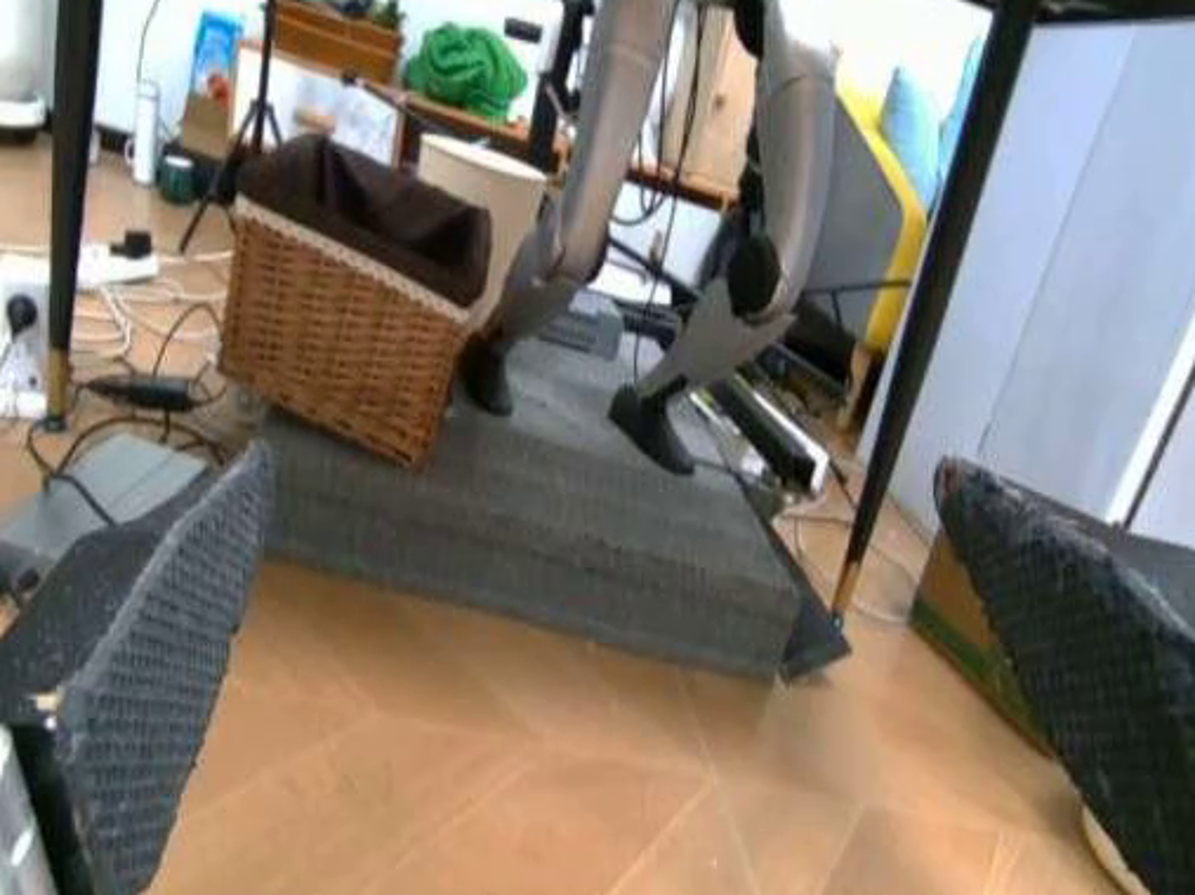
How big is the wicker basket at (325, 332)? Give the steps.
Actual size ≈ 29.2 cm
Endpoints: (233, 288), (449, 391)
Size in pixels = √((449 − 233)² + (391 − 288)²) = 239 px
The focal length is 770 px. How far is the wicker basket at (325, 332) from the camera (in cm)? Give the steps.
Distance from the camera = focal length × actual size / size in pixels = 770 × 29.2 / 239 = 94.1 cm
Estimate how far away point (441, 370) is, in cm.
99.6
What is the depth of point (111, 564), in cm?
8.7
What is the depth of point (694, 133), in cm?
236.2
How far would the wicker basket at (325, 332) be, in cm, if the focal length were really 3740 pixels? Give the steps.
Distance from the camera = focal length × actual size / size in pixels = 3740 × 29.2 / 239 = 456.9 cm
